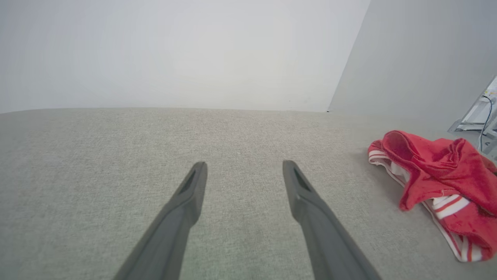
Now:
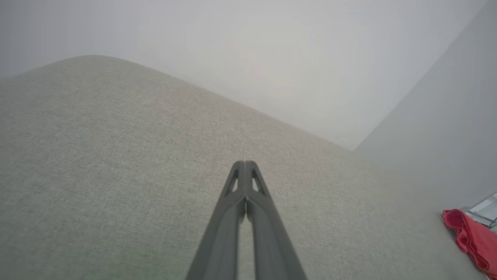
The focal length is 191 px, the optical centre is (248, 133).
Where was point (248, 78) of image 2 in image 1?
[181, 74]
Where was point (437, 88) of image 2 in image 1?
[387, 9]
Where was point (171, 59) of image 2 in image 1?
[83, 87]
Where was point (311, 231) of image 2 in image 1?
[285, 261]
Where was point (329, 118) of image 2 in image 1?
[288, 84]
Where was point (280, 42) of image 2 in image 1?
[197, 18]
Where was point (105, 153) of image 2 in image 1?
out of view
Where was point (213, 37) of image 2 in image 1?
[117, 42]
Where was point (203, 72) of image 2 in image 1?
[126, 86]
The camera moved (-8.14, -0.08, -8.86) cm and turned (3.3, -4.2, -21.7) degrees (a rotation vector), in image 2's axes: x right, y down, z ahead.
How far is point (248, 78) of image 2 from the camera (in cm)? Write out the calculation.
Same point in image 1: (181, 74)
Lens distortion: small
With the camera's turn undone = (181, 74) rotated by (-3.3, 4.2, 21.7) degrees = (220, 69)
Shift in x = 220 − 248 = -28 px
Pixels from centre = 220 − 248 = -28 px
Depth = (focal length × move right − pixels from centre × move ahead) / shift = (191 × (-8.14) − (-28) × (-8.86)) / (-28) = (-1554.74 − 248.08) / (-28) = -1802.82 / (-28) = 64.4 cm
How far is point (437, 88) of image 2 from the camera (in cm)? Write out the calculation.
Same point in image 1: (387, 9)
Lens distortion: too large to triangulate
Depth by eye ≈ 63.7 cm
